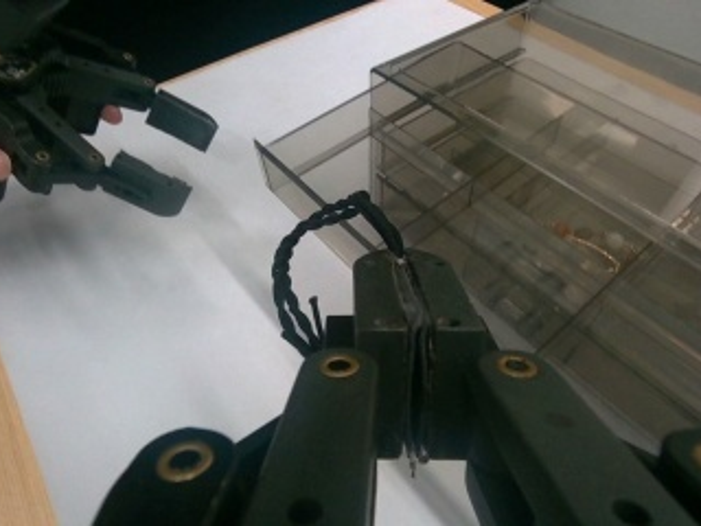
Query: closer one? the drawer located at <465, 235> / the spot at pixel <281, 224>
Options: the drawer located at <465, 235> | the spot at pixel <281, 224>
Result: the drawer located at <465, 235>
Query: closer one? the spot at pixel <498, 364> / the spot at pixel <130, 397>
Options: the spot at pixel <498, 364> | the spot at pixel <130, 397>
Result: the spot at pixel <498, 364>
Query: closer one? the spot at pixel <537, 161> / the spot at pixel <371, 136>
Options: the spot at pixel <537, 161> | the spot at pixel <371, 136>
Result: the spot at pixel <537, 161>
